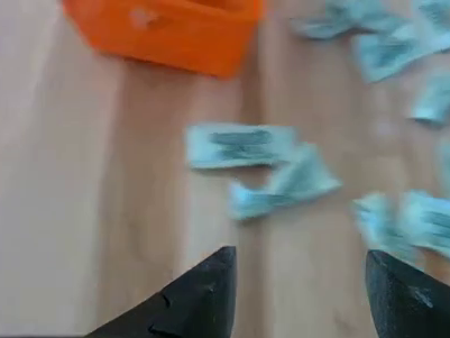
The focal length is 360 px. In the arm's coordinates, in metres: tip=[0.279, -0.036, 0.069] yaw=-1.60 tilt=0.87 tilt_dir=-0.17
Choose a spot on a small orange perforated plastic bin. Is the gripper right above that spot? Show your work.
Small orange perforated plastic bin: pixel (185, 34)
Going straight down, the gripper lands at: (271, 320)
Gap right in the picture: about -0.054 m
Gap up in the picture: about 0.143 m
Picture right, in the arm's axes = (cos(yaw), sin(yaw)) = (cos(-1.60), sin(-1.60)) = (-0.029, -1.000)
Picture up, in the arm's axes = (-sin(yaw), cos(yaw)) = (1.000, -0.029)
Move = gap right * picture right + gap up * picture up = -0.054 * (-0.029, -1.000) + 0.143 * (1.000, -0.029) = (0.145, 0.050) m
New position = tip + move = (0.279, -0.036) + (0.145, 0.050) = (0.424, 0.014) m
Distance to move = sqrt(0.145^2 + 0.050^2) = 0.153 m
Lined up (within 0.02 m)? 0.153 >= 0.02, so no
